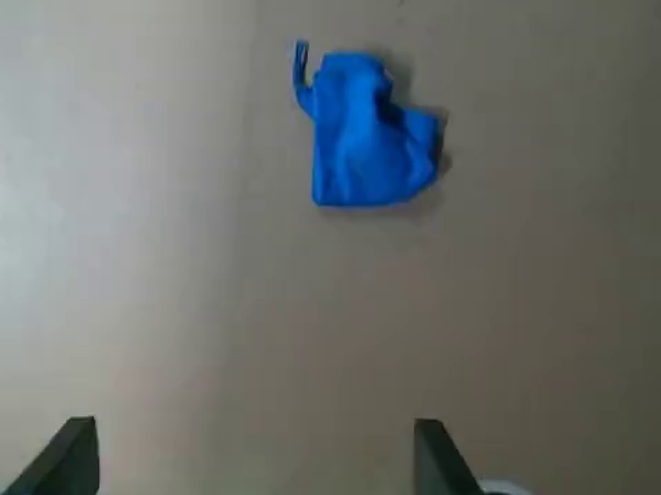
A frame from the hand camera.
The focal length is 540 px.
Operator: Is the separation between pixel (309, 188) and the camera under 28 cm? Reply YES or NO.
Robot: NO
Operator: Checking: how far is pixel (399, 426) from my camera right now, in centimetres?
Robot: I'd estimate 61.8 cm.
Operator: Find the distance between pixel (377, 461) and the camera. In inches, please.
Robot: Its depth is about 24.7 in.
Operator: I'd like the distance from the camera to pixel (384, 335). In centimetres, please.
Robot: Estimated at 58.7 cm.
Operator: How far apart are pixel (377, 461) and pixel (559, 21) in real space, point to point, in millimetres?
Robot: Roughly 502 mm.
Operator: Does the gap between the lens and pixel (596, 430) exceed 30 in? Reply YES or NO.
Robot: NO
